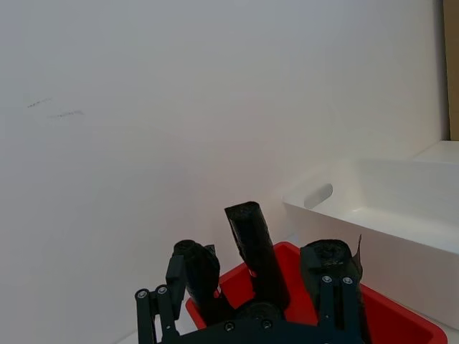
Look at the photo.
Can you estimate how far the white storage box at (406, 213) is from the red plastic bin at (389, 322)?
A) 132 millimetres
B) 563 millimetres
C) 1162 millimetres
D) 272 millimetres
D)
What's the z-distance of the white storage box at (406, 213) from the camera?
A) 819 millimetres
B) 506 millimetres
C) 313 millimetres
B)
